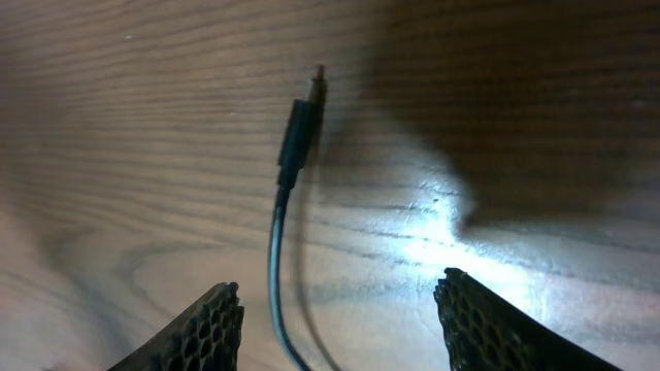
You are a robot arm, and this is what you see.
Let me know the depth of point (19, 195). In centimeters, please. 23.8 centimeters
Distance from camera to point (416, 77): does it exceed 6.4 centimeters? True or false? true
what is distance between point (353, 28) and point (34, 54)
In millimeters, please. 176 millimeters
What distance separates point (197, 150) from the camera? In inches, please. 5.7 inches
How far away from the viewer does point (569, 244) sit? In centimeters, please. 9.5 centimeters
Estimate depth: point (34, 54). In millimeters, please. 172 millimeters
